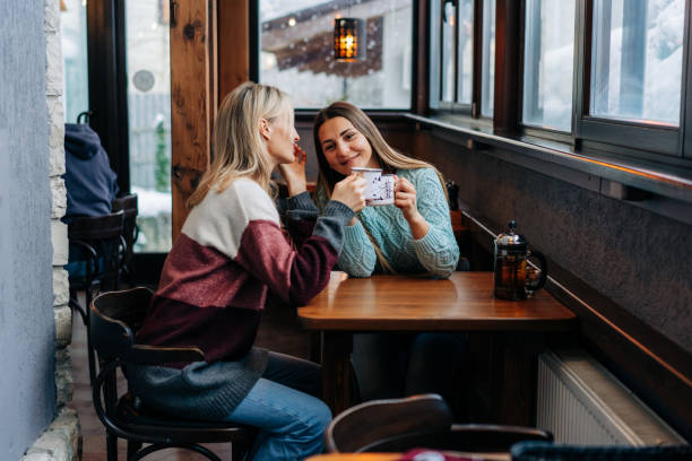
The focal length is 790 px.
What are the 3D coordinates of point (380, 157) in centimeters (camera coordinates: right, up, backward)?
(12, 25, -276)

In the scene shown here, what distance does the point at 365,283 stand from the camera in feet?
7.86

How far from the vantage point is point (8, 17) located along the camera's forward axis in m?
1.97

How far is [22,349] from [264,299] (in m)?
0.64

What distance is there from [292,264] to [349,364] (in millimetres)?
314

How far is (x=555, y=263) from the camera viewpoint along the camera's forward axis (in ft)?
7.88

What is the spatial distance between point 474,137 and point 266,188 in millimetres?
1401

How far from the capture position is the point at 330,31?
20.7ft

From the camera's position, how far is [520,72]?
129 inches

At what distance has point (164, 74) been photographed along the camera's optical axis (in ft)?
19.2

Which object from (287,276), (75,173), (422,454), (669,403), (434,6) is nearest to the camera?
(422,454)

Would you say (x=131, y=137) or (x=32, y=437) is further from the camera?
(x=131, y=137)

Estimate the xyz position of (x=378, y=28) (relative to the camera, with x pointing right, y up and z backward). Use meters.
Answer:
(0.26, 1.60, -6.29)

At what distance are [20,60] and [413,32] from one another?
460cm

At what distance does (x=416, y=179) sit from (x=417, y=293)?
0.55 metres

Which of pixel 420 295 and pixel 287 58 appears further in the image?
pixel 287 58

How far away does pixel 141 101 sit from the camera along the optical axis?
5883 mm

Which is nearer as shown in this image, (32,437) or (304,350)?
(32,437)

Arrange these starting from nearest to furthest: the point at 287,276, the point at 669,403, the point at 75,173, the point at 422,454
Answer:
the point at 422,454 < the point at 669,403 < the point at 287,276 < the point at 75,173

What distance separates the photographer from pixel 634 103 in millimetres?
2078

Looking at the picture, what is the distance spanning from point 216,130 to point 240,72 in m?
3.78

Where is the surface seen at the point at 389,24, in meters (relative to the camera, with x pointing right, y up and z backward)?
(0.35, 1.64, -6.30)

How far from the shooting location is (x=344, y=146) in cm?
271
